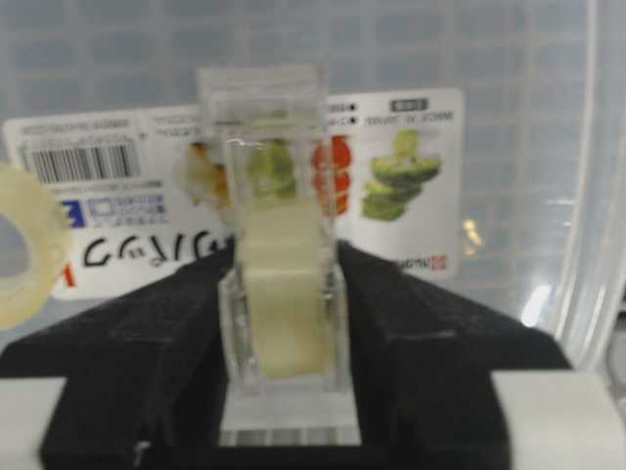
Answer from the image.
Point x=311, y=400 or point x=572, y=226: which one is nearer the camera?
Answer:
Going with point x=572, y=226.
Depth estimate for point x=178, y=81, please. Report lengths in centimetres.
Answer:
15.1 cm or so.
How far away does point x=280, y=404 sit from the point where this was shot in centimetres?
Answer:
The camera is 19.0 cm from point x=280, y=404.
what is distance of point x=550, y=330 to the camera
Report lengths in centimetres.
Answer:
I'd say 17.8 cm.
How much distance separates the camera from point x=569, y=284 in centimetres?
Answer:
Its depth is about 17.2 cm.
